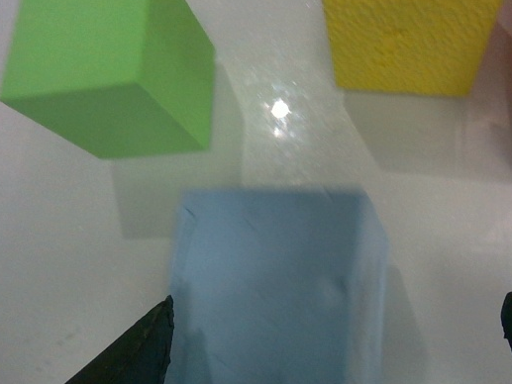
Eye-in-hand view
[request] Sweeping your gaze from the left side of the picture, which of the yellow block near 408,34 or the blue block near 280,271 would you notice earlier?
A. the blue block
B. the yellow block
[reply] A
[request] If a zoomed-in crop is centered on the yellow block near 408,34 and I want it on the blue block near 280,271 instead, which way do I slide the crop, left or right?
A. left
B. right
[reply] A
